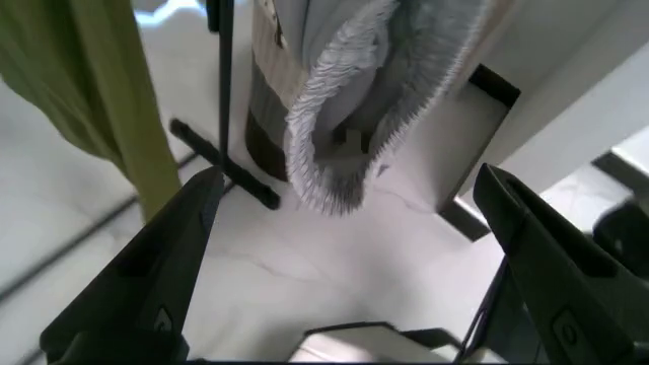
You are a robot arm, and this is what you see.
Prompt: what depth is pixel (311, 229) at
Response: 36.3in.

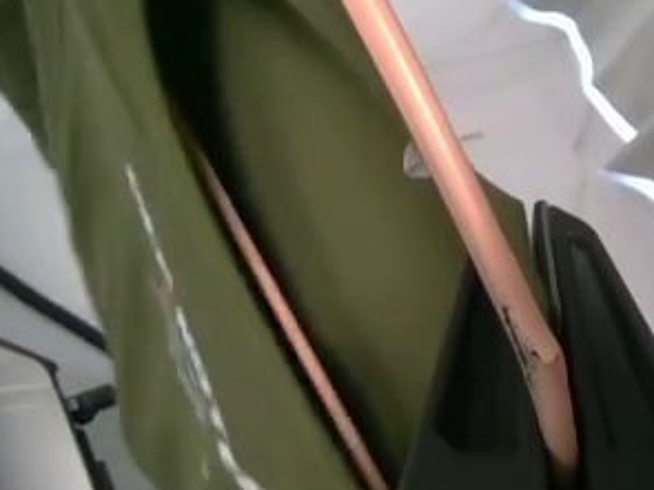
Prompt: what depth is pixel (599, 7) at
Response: 52.5in.

